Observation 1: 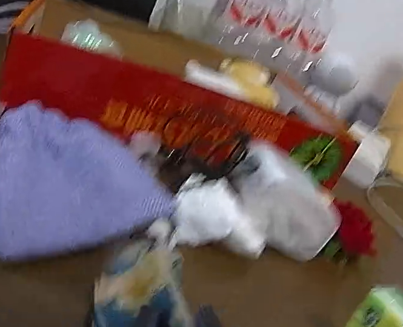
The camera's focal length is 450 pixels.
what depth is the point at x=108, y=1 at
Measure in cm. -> Seen from the camera, the point at x=108, y=1 lies at a depth of 58.5 centimetres.
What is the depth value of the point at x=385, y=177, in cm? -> Relative to the camera, the point at x=385, y=177 sits at a depth of 63.9 centimetres.
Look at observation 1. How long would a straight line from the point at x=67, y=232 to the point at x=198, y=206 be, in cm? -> A straight line from the point at x=67, y=232 to the point at x=198, y=206 would be 8.9 centimetres long.
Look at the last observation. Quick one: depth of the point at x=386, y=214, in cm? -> The point at x=386, y=214 has a depth from the camera of 49.4 centimetres.
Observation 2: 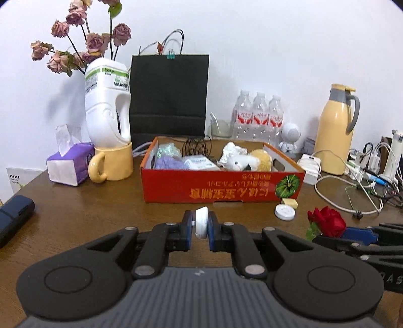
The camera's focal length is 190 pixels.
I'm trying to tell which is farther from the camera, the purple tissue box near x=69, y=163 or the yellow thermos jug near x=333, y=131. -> For the purple tissue box near x=69, y=163 versus the yellow thermos jug near x=333, y=131, the deeper object is the yellow thermos jug.
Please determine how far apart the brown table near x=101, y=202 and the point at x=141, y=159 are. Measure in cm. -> Straight-line distance, the brown table near x=101, y=202 to the point at x=141, y=159: 22.5 centimetres.
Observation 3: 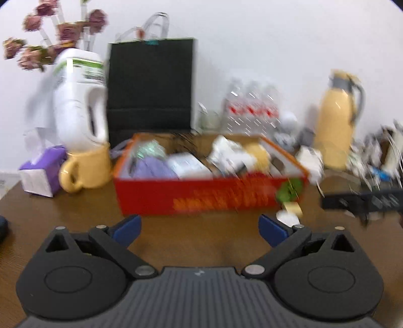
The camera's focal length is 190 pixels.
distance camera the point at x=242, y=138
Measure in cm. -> The z-distance from the camera to the point at x=242, y=138 is 48.5 centimetres.
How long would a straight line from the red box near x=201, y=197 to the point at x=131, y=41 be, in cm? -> As the crow flies, the red box near x=201, y=197 to the point at x=131, y=41 is 46.2 centimetres.
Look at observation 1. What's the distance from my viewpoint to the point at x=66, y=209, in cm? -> Relative to the camera, the point at x=66, y=209 sits at a depth of 23.9 centimetres.
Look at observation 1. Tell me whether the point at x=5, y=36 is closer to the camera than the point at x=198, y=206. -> no
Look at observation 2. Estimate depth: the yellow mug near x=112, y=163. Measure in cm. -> The estimated depth of the yellow mug near x=112, y=163 from the camera is 39.5 centimetres.
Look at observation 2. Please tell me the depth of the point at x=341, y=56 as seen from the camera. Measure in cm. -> The camera is separated from the point at x=341, y=56 by 56.6 centimetres.
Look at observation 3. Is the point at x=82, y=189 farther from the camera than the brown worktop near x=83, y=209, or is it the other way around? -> Of the pair the point at x=82, y=189 and the brown worktop near x=83, y=209, the one farther out is the point at x=82, y=189.
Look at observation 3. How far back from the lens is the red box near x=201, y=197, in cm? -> Measured from the camera, the red box near x=201, y=197 is 27.7 centimetres away.
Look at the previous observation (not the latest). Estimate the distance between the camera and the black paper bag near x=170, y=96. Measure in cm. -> The scene depth at the black paper bag near x=170, y=96 is 54.8 centimetres.
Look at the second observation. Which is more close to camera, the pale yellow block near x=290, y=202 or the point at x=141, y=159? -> The pale yellow block near x=290, y=202 and the point at x=141, y=159 differ in depth, and the closer of them is the pale yellow block near x=290, y=202.
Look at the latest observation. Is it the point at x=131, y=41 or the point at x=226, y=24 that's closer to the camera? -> Comparing the point at x=131, y=41 with the point at x=226, y=24, the nearer to the camera is the point at x=131, y=41.
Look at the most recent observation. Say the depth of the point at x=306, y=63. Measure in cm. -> Looking through the camera, the point at x=306, y=63 is about 54.9 centimetres away.
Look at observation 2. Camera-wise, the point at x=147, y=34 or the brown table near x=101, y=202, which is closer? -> In the depth comparison of the point at x=147, y=34 and the brown table near x=101, y=202, the closer one is the brown table near x=101, y=202.
